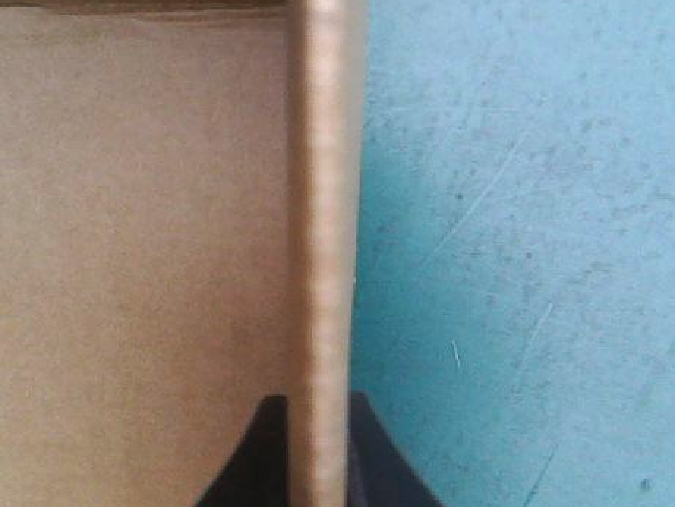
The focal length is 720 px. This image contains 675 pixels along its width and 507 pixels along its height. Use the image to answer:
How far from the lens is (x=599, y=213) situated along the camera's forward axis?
253 mm

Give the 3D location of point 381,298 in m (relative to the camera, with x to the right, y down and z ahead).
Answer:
(0.016, 0.016, 0.262)

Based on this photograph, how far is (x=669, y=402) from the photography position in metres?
0.252

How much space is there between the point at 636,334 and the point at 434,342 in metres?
0.067

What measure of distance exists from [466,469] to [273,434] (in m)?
0.175

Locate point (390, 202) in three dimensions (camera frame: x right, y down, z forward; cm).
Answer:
(1.9, -1.8, 26.1)

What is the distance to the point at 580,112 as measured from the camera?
0.253 m

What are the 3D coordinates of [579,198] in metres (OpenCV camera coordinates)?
(0.083, -0.019, 0.254)

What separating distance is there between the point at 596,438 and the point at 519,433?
0.084ft

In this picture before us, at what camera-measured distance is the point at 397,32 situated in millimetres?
259

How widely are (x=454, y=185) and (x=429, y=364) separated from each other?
0.211 ft

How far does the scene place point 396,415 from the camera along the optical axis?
26.3 cm

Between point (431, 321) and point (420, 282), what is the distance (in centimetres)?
1.5

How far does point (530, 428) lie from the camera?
25.8 centimetres

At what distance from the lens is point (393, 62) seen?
10.22 inches

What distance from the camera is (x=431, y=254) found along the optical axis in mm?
260

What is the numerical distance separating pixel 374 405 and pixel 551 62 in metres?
0.135

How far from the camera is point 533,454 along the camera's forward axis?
0.258 meters
